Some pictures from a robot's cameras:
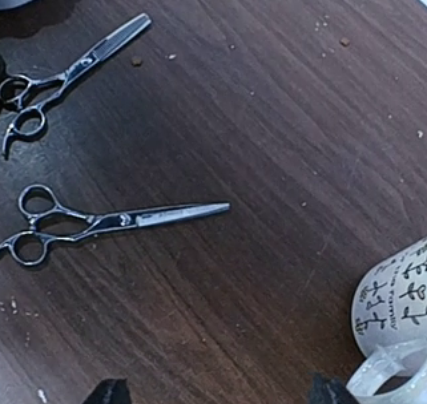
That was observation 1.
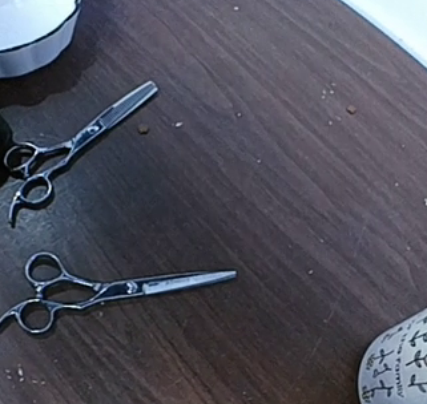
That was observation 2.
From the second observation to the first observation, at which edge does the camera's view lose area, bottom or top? top
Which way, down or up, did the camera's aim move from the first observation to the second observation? up
